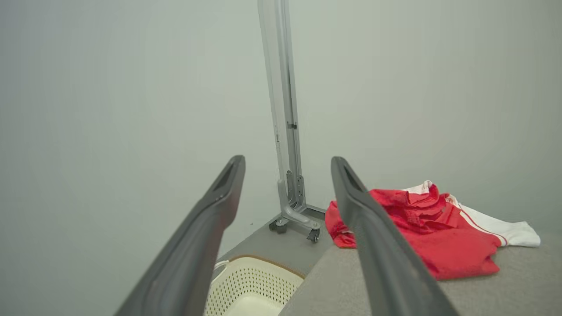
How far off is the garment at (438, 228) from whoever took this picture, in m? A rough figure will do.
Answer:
0.34 meters
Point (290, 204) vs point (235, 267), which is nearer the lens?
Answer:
point (235, 267)
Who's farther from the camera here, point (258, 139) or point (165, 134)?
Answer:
point (258, 139)
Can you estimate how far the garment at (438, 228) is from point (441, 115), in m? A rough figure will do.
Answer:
0.45 meters
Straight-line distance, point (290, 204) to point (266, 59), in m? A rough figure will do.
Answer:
0.69 meters
